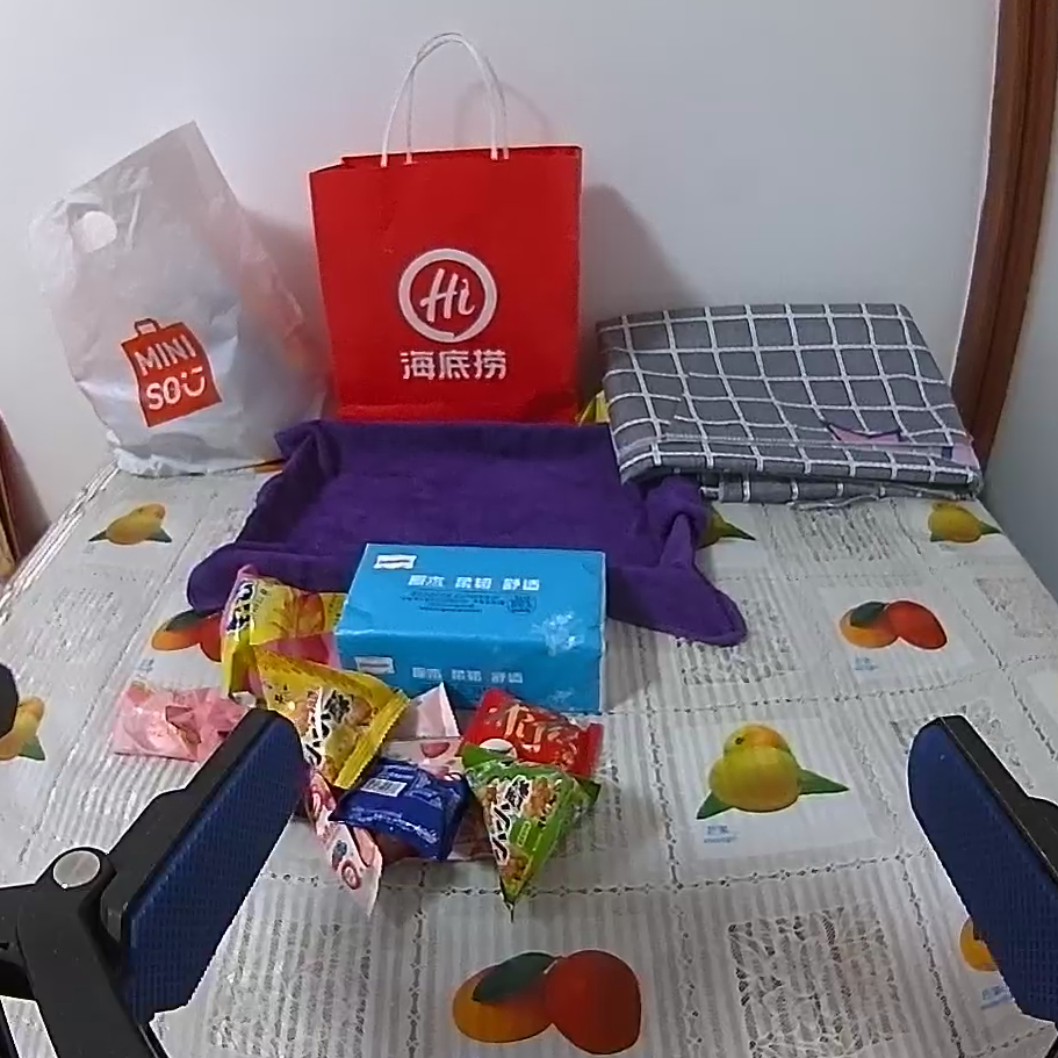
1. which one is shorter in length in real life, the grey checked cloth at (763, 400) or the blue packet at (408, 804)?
The blue packet
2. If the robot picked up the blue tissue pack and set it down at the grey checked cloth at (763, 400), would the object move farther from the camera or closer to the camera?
Farther
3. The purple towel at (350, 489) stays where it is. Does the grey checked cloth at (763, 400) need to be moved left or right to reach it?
Left
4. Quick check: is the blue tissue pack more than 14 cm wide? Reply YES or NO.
NO
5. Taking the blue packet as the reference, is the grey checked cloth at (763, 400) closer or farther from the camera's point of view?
Farther
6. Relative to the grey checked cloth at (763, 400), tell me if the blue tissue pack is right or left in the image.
Left
